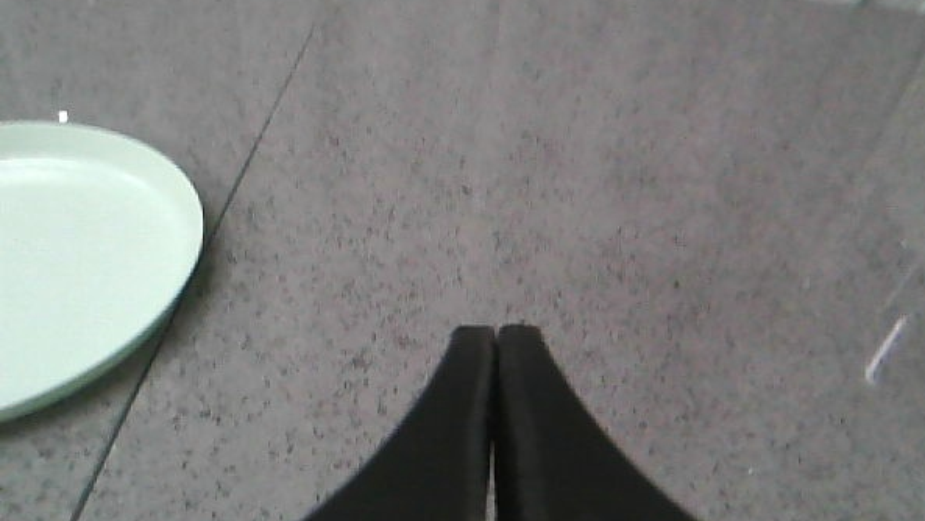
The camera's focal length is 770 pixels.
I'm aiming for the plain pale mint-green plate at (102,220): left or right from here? left
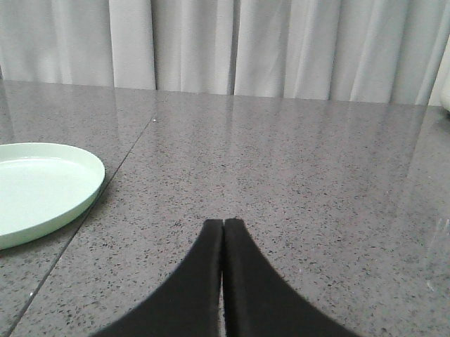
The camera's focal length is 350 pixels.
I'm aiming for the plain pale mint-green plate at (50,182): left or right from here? left
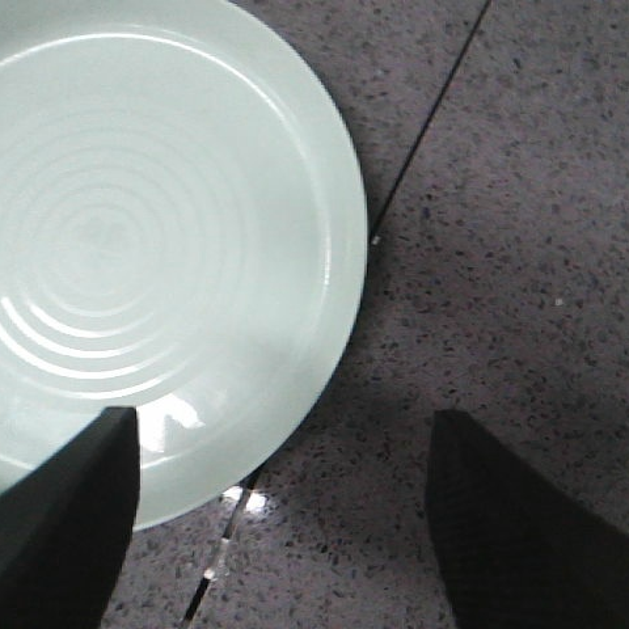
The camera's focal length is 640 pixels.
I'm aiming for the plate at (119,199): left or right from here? left
